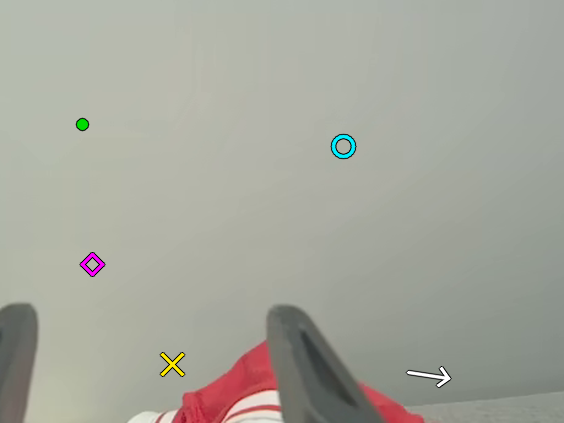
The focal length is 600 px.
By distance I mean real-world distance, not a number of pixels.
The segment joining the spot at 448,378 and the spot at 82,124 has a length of 486 mm.
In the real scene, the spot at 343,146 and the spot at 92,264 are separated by 292 mm, point to point.
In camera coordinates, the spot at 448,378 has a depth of 704 mm.
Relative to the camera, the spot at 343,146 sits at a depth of 588 mm.
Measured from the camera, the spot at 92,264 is 639 mm away.
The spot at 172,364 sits 697 mm from the camera.
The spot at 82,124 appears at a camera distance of 573 mm.
